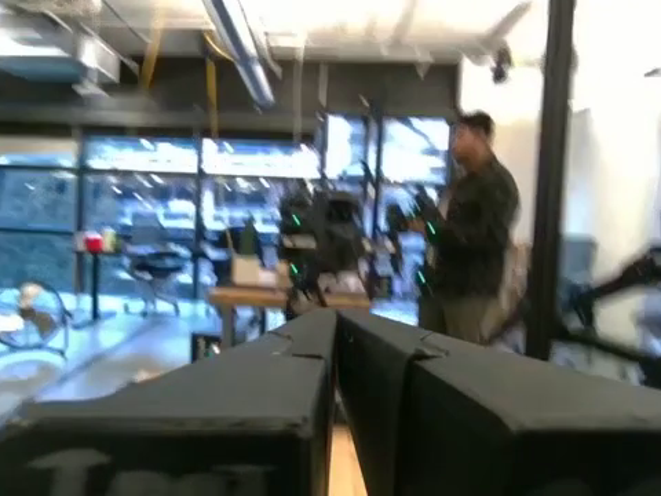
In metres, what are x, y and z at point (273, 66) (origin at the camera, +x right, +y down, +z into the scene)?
(-0.598, -1.875, 4.596)

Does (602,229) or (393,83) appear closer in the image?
(602,229)

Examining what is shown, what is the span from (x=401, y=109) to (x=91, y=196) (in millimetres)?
3357

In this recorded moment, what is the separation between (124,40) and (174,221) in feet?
6.107

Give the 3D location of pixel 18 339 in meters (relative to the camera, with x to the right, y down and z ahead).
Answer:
(-2.559, 0.752, 3.433)

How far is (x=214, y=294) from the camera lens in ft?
6.741

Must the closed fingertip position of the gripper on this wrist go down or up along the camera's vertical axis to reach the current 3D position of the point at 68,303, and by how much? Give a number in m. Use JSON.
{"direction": "down", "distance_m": 0.560}

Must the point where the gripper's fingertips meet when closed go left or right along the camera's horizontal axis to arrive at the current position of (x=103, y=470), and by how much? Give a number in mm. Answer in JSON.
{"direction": "left", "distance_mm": 19}

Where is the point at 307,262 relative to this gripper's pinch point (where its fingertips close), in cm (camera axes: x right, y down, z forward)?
(-3.6, 0.1, 54.3)

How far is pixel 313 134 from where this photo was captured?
459.8cm

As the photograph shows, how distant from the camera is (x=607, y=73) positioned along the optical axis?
390.0 cm

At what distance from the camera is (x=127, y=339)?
12.609ft

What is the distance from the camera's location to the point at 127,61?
4.571 m

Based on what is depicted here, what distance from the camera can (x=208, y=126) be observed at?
458.7cm

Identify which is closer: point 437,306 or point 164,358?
point 437,306

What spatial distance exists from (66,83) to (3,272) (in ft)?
6.994

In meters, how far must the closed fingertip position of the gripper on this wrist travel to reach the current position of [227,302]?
2.018

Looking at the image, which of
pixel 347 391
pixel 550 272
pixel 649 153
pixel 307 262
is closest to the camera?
pixel 347 391

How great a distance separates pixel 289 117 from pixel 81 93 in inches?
88.25

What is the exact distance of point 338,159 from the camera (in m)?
4.512

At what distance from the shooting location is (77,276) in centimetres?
451.1

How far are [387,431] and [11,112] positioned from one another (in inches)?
228.40

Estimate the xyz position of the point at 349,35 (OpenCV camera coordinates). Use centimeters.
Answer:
(16.8, -200.4, 423.2)

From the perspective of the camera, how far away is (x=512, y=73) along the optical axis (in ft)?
13.782

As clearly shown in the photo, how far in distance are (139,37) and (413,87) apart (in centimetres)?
278.9

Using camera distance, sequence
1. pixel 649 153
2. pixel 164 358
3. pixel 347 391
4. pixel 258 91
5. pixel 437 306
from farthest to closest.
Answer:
1. pixel 258 91
2. pixel 649 153
3. pixel 164 358
4. pixel 437 306
5. pixel 347 391

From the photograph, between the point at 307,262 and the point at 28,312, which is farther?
the point at 28,312
